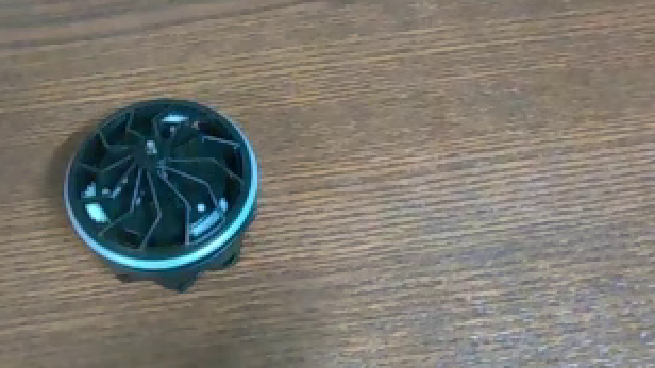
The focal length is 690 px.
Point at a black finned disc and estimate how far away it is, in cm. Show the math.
Position in the image: (160, 196)
Endpoints: (68, 170), (253, 208)
Size in the image = √((253 - 68)² + (208 - 170)²) = 189 px
Real size ≈ 5.3 cm
Depth = focal length × real size / size in the image = 690 × 5.3 / 189 = 19.3 cm
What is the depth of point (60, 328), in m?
0.190
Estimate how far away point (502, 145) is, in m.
0.217
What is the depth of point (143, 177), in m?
0.187
